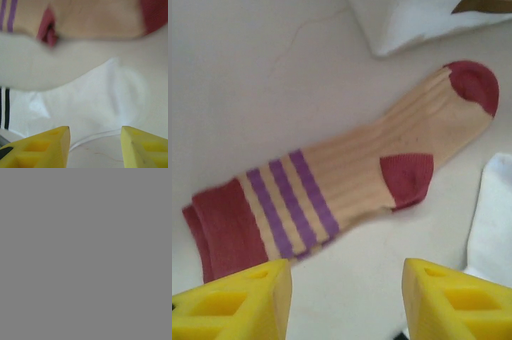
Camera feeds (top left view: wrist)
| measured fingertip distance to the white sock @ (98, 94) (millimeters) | 92 |
